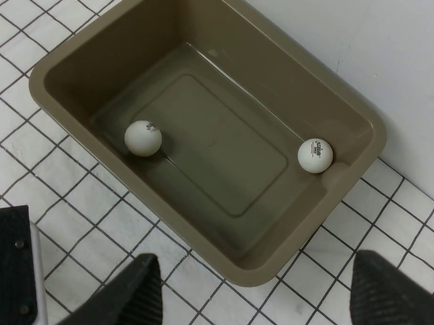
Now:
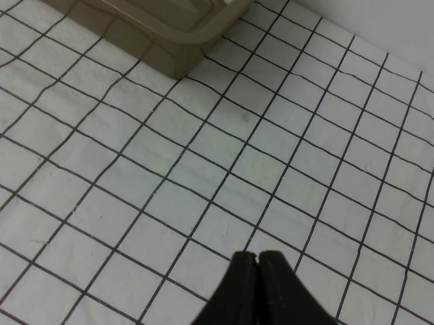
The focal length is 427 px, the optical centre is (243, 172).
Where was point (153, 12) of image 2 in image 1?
[227, 173]
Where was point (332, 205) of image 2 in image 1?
out of view
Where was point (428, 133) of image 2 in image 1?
out of view
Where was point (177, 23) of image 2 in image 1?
[249, 187]
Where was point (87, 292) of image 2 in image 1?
out of view
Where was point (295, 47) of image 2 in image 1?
[366, 219]
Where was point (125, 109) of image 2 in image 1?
[184, 296]
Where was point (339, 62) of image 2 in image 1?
[412, 241]
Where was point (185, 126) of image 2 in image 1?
[239, 315]
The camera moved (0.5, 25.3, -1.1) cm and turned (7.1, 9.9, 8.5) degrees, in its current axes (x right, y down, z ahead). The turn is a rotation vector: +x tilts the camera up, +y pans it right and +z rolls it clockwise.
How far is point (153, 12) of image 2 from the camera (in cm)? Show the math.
Same point in image 1: (227, 173)
Lens distortion: small
Corrected for the turn = (227, 173) rotated by (-7.1, -9.9, -8.5) degrees = (156, 235)
Disparity in y = 235 - 12 = 223 px
Pixels from centre = 235 - 172 = 63 px
Depth = (focal length * move down - pixels from centre * move ahead) / disparity = (427 * 25.3 - 63 * (-1.1)) / 223 = (10803.1 - (-69.3)) / 223 = 10872.4 / 223 = 48.8 cm
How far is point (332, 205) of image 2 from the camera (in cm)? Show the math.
Same point in image 1: out of view, so can't triangulate
Estimated depth: about 42.1 cm
